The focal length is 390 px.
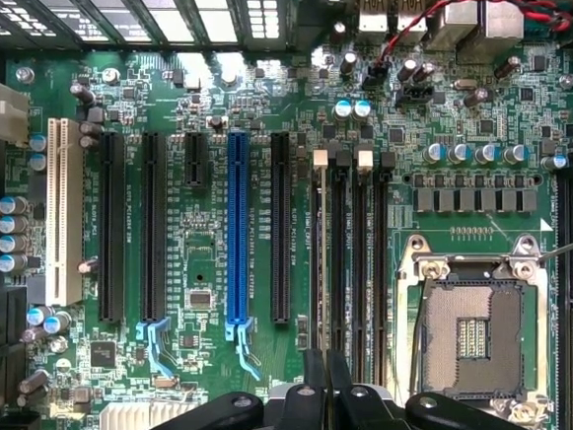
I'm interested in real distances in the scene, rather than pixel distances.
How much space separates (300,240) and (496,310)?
0.10 meters

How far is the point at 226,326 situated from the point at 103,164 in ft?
0.32

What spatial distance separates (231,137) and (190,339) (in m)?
0.10

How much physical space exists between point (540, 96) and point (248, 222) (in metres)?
0.16

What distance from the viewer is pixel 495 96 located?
0.635ft

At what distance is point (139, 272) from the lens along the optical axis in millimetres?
190

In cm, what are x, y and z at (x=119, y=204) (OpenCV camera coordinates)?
(-8.1, -0.5, 19.0)

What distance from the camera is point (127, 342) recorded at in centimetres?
19.1

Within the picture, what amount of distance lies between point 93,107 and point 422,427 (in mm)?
194

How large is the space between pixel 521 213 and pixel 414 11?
0.366 feet

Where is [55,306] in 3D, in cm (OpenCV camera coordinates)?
(-11.2, 4.4, 18.9)

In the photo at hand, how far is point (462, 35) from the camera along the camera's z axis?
0.583 ft

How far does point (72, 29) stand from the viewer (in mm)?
178

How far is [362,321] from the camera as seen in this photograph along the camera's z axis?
19.0 centimetres

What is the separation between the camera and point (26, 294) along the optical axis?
0.622 ft

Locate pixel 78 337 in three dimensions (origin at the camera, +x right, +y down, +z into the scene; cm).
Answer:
(-10.2, 6.0, 19.1)

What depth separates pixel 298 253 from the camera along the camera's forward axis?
0.629 ft

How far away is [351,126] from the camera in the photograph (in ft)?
0.64
